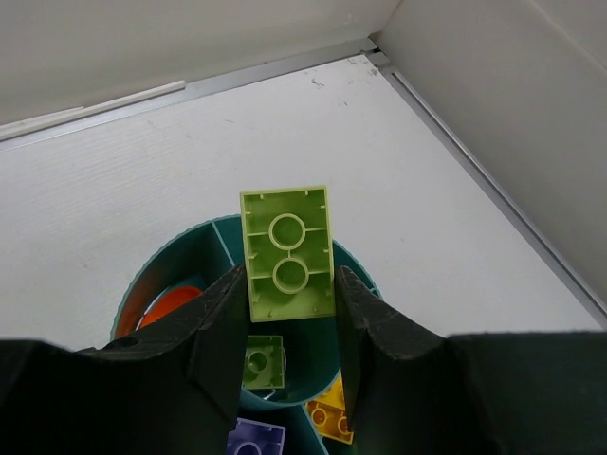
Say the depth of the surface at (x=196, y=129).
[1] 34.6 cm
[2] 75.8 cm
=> [1]
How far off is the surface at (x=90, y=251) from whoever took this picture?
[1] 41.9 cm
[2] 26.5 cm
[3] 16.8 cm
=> [2]
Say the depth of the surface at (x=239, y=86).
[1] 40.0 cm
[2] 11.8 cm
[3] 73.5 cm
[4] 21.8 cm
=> [1]
